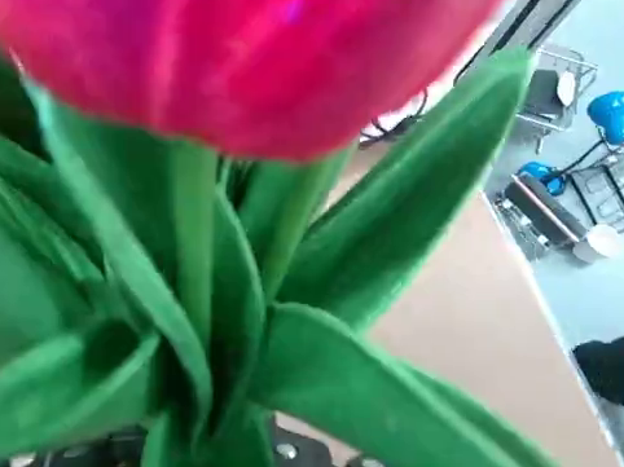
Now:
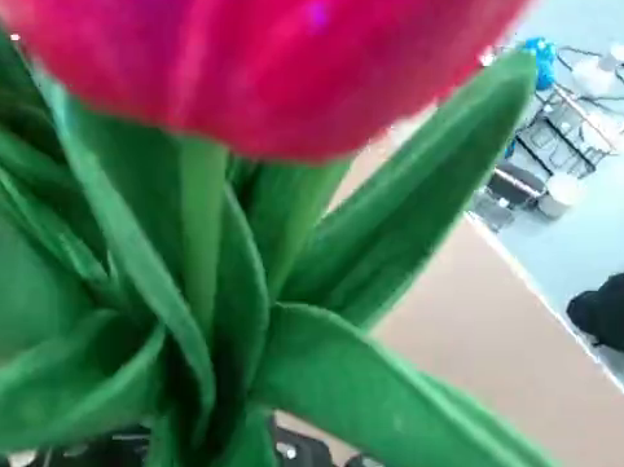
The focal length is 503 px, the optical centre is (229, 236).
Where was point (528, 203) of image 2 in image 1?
[565, 245]
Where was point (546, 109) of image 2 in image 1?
[610, 158]
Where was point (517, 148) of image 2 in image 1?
[568, 188]
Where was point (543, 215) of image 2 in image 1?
[576, 259]
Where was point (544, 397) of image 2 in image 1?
[549, 435]
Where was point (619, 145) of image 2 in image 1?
out of view
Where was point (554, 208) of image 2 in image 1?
[589, 255]
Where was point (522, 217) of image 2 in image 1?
[555, 257]
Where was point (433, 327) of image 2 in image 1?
[470, 355]
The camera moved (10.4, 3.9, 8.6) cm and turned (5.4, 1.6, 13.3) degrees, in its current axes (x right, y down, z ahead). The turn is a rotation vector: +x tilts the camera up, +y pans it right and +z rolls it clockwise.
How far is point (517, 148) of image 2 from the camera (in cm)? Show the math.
Match in image 1: (568, 188)
Lens distortion: small
Without the rotation = (568, 188) rotated by (-5.4, -1.6, -13.3) degrees = (530, 163)
Parallax in y = 163 - 148 = 15 px
Pixels from centre = 163 - 236 = -73 px
Depth = (focal length × move down - pixels from centre × move ahead) / parallax = (503 × 3.9 - (-73) × 8.6) / 15 = (1961.7 - (-627.8)) / 15 = 2589.5 / 15 = 172.6 cm
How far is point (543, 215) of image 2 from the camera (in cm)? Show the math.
Match in image 1: (576, 259)
Lens distortion: small
Without the rotation = (576, 259) rotated by (-5.4, -1.6, -13.3) degrees = (558, 228)
Parallax in x = 558 - 543 = 15 px
Pixels from centre = 558 - 229 = 329 px
Depth = (focal length × move right - pixels from centre × move ahead) / parallax = (503 × 10.4 - 329 × 8.6) / 15 = (5231.2 - 2829.4) / 15 = 2401.8 / 15 = 160.1 cm
